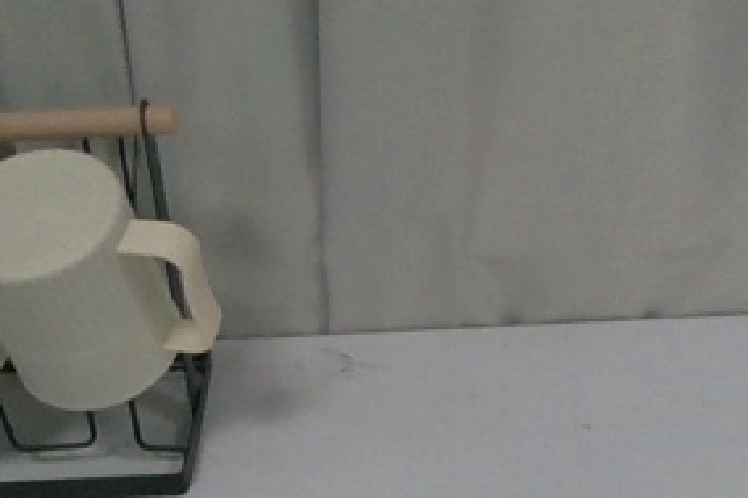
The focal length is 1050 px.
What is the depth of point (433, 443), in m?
0.556
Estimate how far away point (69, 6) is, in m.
0.501
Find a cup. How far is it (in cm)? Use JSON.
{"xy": [48, 246], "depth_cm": 42.2}
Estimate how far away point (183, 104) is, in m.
0.540
